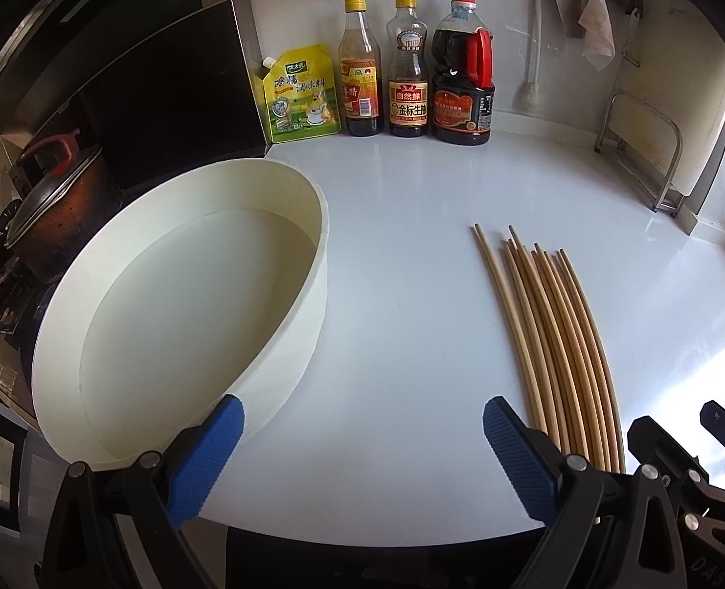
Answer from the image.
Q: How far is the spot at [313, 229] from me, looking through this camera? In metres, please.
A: Its depth is about 0.228 m.
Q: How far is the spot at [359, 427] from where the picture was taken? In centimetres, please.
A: Approximately 17.3 cm.
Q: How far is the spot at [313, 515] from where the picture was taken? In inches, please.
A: I'd estimate 5.5 in.
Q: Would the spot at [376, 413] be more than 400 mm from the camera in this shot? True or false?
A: false
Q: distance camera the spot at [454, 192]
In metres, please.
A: It's roughly 0.326 m from the lens.
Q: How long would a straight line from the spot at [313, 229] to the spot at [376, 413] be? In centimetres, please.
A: About 14.3 cm apart.
